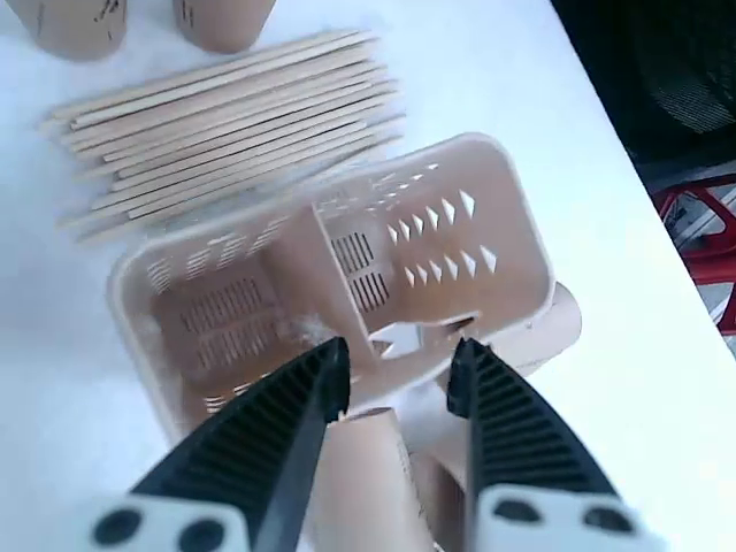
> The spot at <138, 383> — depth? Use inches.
Roughly 11.4 inches from the viewpoint.
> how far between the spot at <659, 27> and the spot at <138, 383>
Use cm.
I'd say 68.1 centimetres.
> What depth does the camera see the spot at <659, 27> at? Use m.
Looks like 0.624 metres.
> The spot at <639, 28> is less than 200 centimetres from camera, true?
Yes.
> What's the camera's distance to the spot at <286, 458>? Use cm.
Maybe 9.2 centimetres.
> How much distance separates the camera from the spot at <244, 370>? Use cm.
I'd say 30.6 centimetres.
